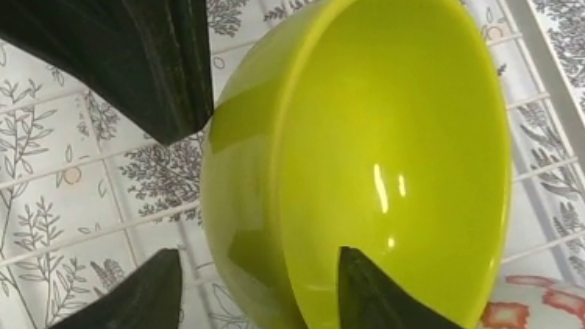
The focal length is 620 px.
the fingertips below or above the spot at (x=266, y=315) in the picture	above
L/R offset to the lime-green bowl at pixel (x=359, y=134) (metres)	0.032 right
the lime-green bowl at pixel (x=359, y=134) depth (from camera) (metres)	0.196
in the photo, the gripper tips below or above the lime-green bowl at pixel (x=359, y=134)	below
